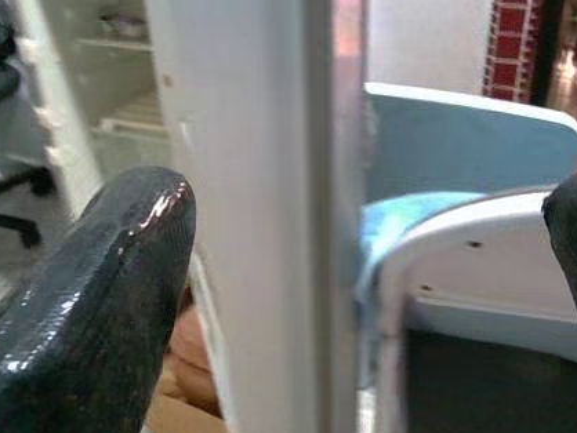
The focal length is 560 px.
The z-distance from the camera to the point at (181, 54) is 37.2 cm.
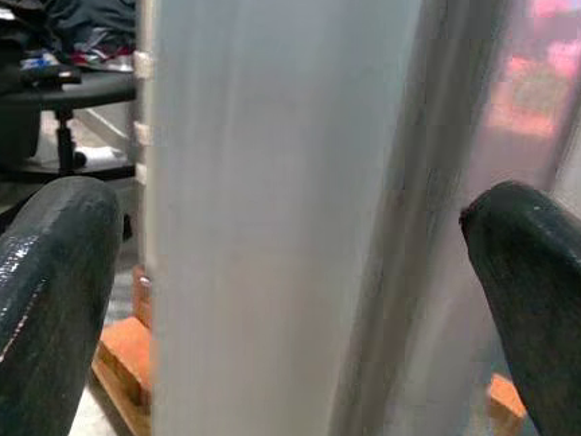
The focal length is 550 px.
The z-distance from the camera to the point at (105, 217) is 8.8 cm.
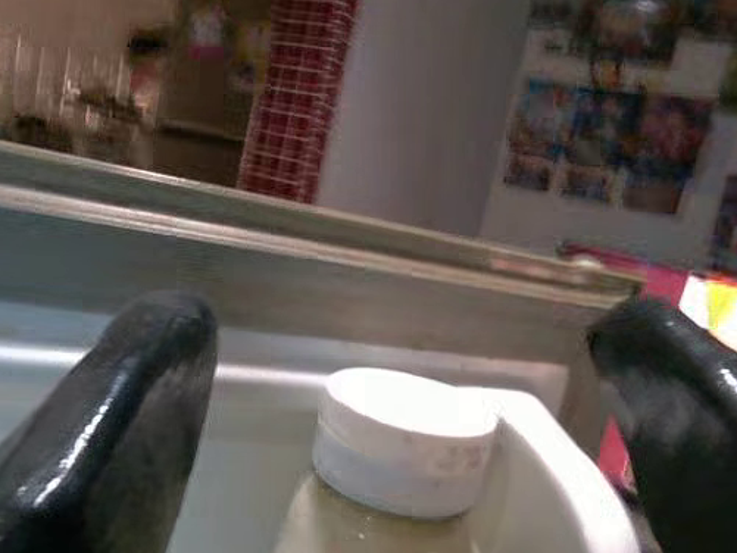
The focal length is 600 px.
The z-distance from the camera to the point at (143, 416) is 6.7 cm.
